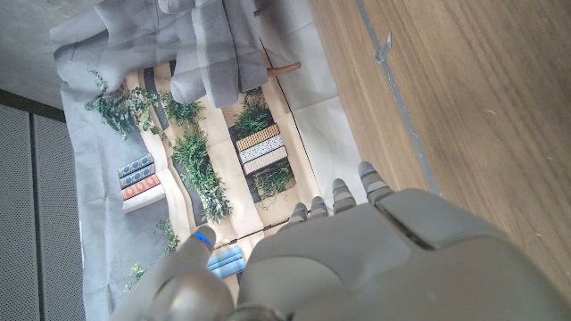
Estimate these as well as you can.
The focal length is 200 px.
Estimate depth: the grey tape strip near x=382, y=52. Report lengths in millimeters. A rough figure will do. ~259 mm
